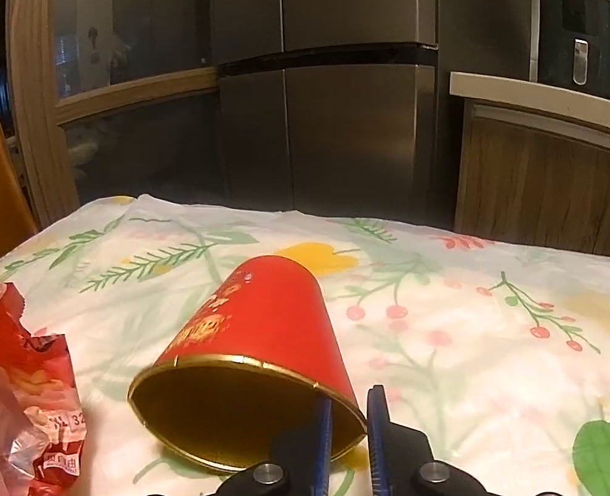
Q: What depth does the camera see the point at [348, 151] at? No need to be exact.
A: ~80 centimetres.
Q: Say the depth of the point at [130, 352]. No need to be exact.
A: ~20 centimetres.
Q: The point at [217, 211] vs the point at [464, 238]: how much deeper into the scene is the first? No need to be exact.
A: ~6 centimetres.
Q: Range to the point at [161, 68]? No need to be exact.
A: ~106 centimetres.
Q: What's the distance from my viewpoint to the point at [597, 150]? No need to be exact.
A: ~52 centimetres.
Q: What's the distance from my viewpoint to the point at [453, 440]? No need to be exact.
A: ~13 centimetres.
